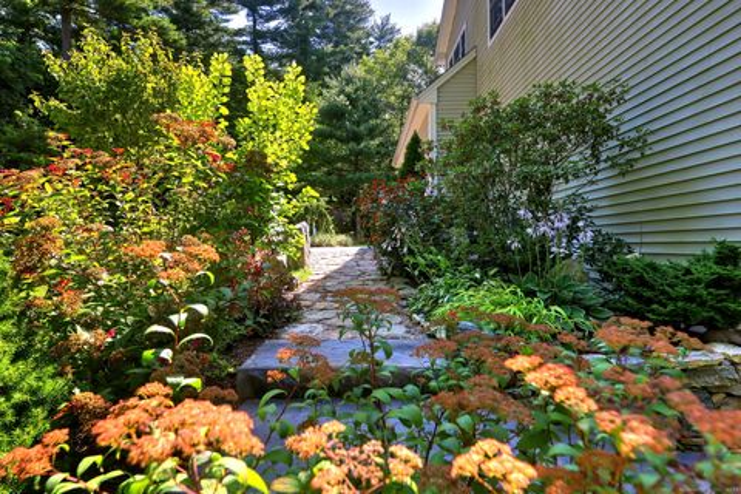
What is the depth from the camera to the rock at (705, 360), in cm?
238.1
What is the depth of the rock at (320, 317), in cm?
405.9
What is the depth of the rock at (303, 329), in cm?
358.6
